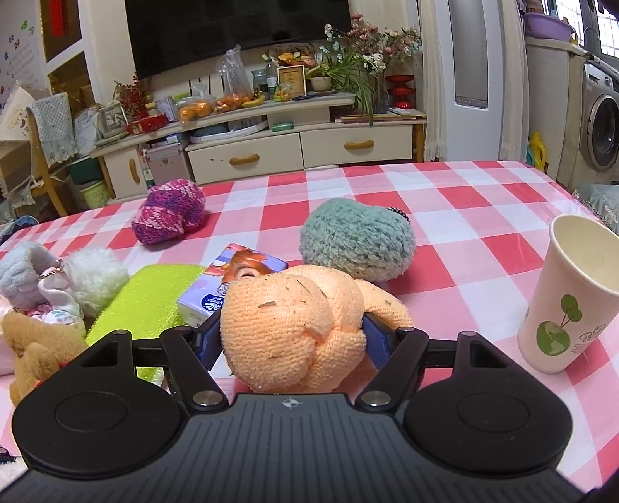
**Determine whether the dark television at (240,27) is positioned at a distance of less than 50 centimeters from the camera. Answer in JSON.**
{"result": false}

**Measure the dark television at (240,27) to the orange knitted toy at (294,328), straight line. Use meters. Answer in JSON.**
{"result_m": 1.497}

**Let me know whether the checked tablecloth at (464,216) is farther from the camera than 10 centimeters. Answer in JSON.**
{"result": true}

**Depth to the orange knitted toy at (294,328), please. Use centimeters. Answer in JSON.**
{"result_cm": 9.2}

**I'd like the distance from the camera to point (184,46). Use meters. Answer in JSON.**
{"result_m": 1.133}

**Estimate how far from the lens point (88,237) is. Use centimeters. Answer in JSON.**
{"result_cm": 34.2}

